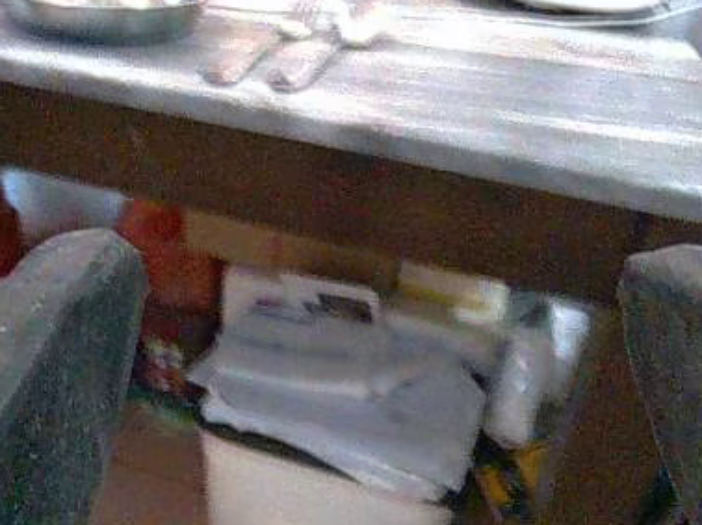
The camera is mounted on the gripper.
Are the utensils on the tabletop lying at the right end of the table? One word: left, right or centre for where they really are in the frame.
Centre
Answer this for the image: the white bin near (322, 512) closer to the camera than pixel (15, 516)?
no
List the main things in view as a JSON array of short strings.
["table", "utensils", "metal bowl or pan", "plate or tray edge", "white bin", "papers", "red-orange object", "gripper fingers"]
Say the depth of pixel (493, 8).
0.742 m
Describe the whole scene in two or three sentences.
A blurry view of a table edge, with a couple of utensils and parts of round dishes on its sunlit top. Underneath is clutter, including a whitish bin heaped with papers and something red-orange behind it. Two dark grey gripper fingers come in from the left and right sides.
